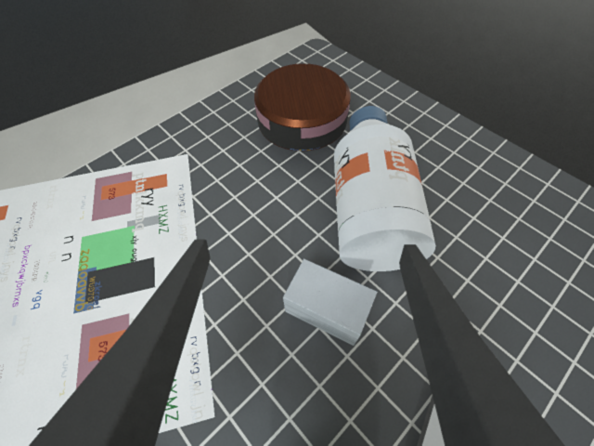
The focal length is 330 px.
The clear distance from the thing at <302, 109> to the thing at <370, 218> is 0.009 meters.
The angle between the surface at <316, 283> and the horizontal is 0°.
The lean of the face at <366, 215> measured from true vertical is 58°.
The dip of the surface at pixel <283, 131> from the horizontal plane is 90°.
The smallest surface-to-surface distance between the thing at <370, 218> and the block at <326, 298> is 0.014 meters.
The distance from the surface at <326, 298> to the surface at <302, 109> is 0.161 meters.
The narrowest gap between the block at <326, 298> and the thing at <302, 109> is 0.116 meters.
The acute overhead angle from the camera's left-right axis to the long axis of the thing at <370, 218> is 89°.
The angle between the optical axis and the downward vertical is 32°.
